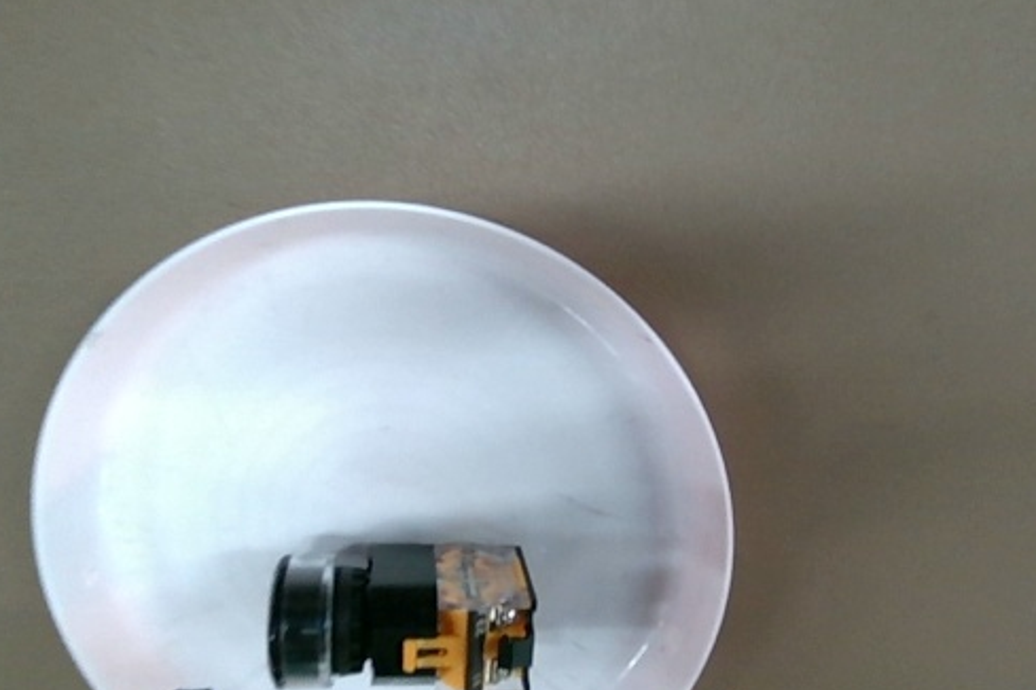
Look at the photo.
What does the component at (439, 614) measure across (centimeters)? 3.7 centimeters, roughly.
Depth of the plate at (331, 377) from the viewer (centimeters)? Somewhere near 22.3 centimeters.
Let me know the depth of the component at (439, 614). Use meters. Somewhere near 0.205 meters.
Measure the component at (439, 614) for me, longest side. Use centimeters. Best guess, 6.5 centimeters.
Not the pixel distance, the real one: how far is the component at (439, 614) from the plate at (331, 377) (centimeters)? It's about 7.0 centimeters.
